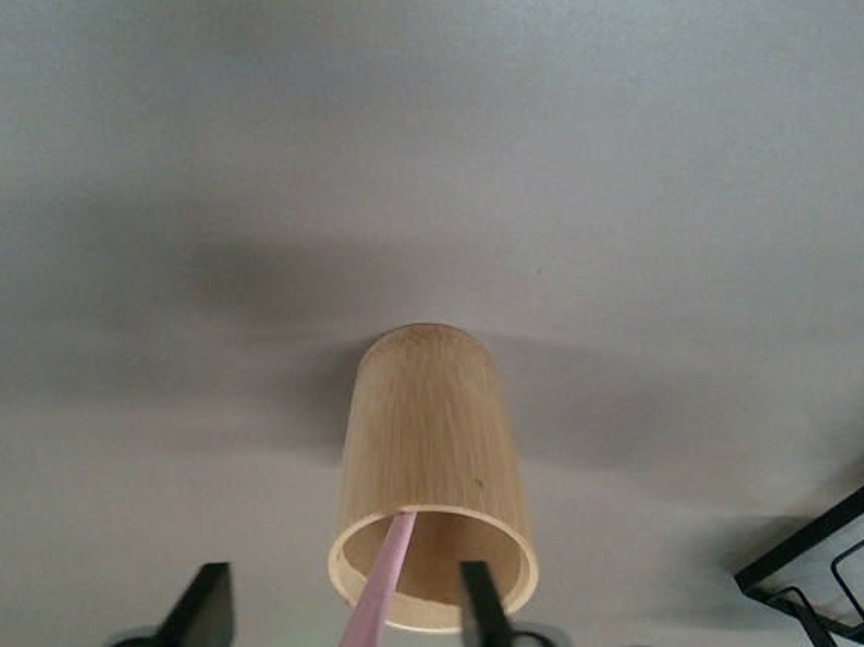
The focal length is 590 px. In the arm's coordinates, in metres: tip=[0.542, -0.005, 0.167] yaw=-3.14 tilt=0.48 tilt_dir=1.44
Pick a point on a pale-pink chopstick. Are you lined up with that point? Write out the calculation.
Pale-pink chopstick: at (359, 641)
Spot straight below the gripper: (346, 583)
Offset right in the image ≈ 0.006 m
Offset up in the image ≈ 0.008 m, ignoring height (the point only appears below the landing spot because of the viewpoint)
Image right, in the arm's axes = (cos(yaw), sin(yaw)) = (cos(-3.14), sin(-3.14)) = (-1.000, -0.002)
Image up, in the arm's axes = (-sin(yaw), cos(yaw)) = (0.002, -1.000)
Move = offset right × image right + offset up × image up = 0.006 × (-1.000, -0.002) + 0.008 × (0.002, -1.000) = (-0.006, -0.008) m
Target = tip + move = (0.542, -0.005) + (-0.006, -0.008) = (0.536, -0.013) m
Distance to move = √((-0.006)² + (-0.008)²) = 0.010 m
Lined up (within 0.02 m)? 0.010 < 0.02, so yes
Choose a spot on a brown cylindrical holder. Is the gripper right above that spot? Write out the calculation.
Brown cylindrical holder: at (431, 441)
Spot straight below the gripper: (346, 583)
Offset right in the image ≈ 0.025 m
Offset up in the image ≈ -0.012 m, ignoring height (the point only appears above the landing spot because of the viewpoint)
Image right, in the arm's axes = (cos(yaw), sin(yaw)) = (cos(-3.14), sin(-3.14)) = (-1.000, -0.002)
Image up, in the arm's axes = (-sin(yaw), cos(yaw)) = (0.002, -1.000)
Move = offset right × image right + offset up × image up = 0.025 × (-1.000, -0.002) + (-0.012) × (0.002, -1.000) = (-0.025, 0.012) m
Target = tip + move = (0.542, -0.005) + (-0.025, 0.012) = (0.517, 0.007) m
Distance to move = √((-0.025)² + 0.012²) = 0.028 m
Lined up (within 0.02 m)? 0.028 ≥ 0.02, so no
